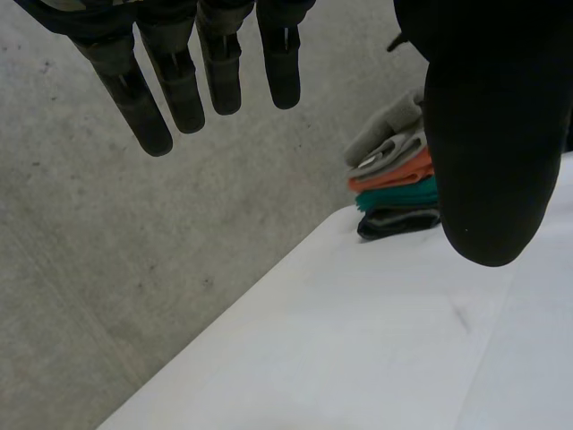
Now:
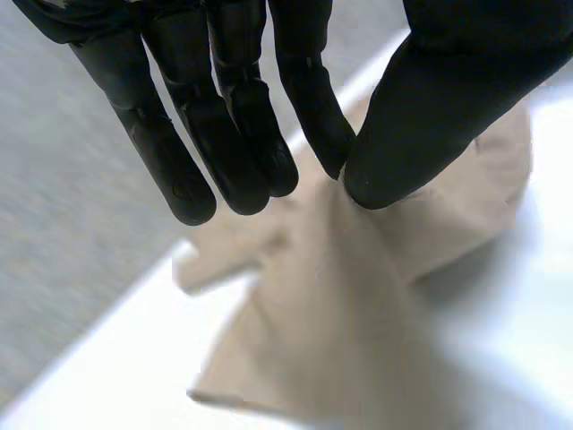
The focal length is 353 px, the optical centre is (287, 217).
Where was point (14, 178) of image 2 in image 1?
out of view
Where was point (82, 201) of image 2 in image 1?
out of view
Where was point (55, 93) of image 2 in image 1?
out of view
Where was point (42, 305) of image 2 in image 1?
out of view
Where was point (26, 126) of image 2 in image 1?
out of view
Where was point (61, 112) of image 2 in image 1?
out of view
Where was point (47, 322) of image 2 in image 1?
out of view
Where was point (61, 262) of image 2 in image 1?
out of view
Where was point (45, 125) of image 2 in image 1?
out of view
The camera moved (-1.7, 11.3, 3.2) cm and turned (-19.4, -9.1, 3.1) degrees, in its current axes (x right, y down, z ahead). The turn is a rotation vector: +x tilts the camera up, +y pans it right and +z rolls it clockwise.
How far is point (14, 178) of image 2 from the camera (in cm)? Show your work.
Same point in image 1: out of view, so can't triangulate
Depth ≈ 54.0 cm
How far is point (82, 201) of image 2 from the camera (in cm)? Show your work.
Same point in image 1: out of view, so can't triangulate
Depth ≈ 58.7 cm
